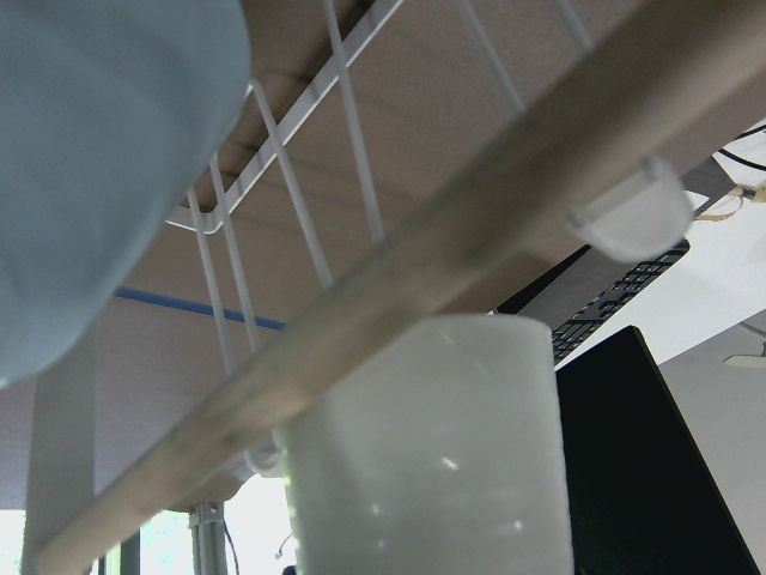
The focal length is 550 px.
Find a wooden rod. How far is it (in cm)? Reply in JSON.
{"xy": [663, 71], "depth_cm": 5.7}
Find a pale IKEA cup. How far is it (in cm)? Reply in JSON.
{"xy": [424, 467], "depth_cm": 9.5}
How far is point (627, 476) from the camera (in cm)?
45.7
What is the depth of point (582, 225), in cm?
10.8
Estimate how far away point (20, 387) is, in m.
0.39
